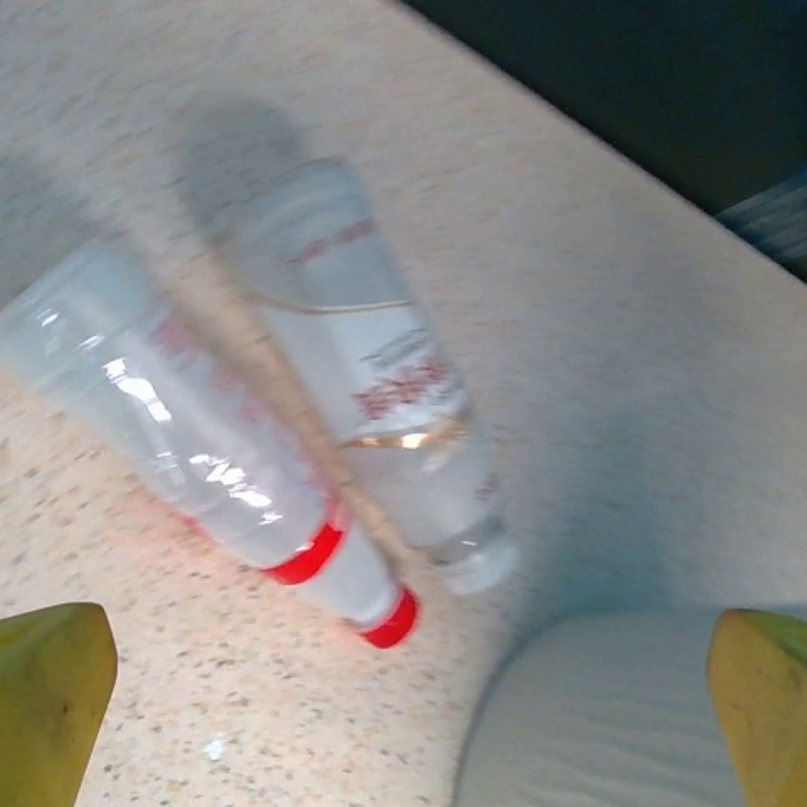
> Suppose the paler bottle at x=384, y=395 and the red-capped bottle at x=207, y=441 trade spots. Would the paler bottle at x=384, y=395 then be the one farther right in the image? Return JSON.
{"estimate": "no"}
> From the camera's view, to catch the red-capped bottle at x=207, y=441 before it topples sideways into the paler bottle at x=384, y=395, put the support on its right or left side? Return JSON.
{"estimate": "right"}
